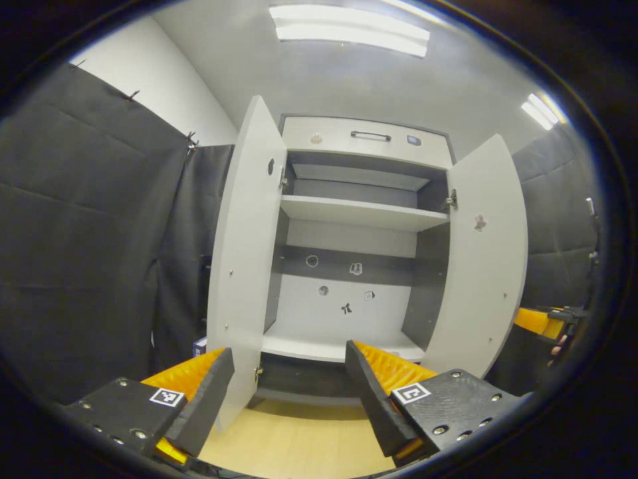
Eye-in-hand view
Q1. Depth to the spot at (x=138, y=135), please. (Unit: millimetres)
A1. In camera coordinates, the spot at (x=138, y=135) has a depth of 743 mm.

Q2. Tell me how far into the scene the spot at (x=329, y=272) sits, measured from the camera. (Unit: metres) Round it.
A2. The camera is separated from the spot at (x=329, y=272) by 0.70 m.

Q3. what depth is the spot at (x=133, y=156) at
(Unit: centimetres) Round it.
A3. The spot at (x=133, y=156) lies at roughly 74 cm from the camera.

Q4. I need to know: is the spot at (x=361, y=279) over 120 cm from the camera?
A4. No.

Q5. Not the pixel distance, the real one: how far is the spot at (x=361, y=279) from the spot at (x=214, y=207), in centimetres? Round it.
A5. In the real scene, the spot at (x=361, y=279) and the spot at (x=214, y=207) are separated by 81 cm, point to point.

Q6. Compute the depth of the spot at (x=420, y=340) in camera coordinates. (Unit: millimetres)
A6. The camera sees the spot at (x=420, y=340) at a depth of 517 mm.

